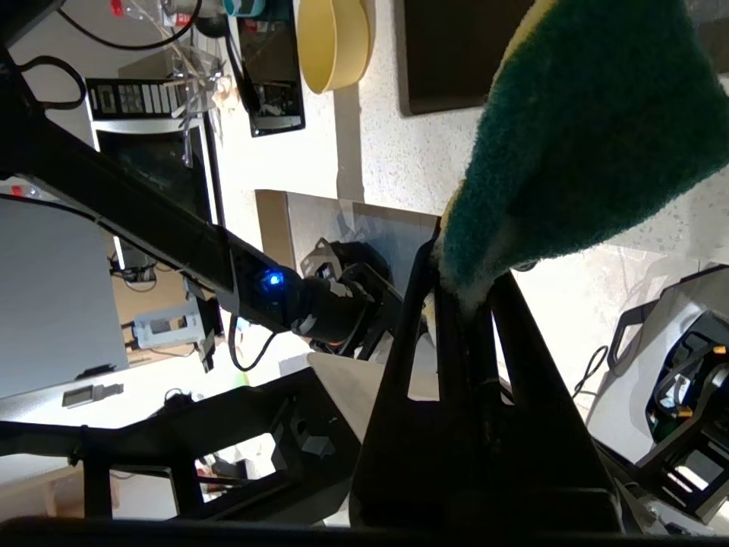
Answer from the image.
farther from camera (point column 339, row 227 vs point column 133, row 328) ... Point column 339, row 227.
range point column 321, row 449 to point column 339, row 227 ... 274 cm.
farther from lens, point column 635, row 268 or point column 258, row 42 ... Point column 635, row 268.
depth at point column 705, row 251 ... 27 cm.
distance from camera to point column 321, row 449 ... 30 cm.
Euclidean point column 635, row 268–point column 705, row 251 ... 110 cm.
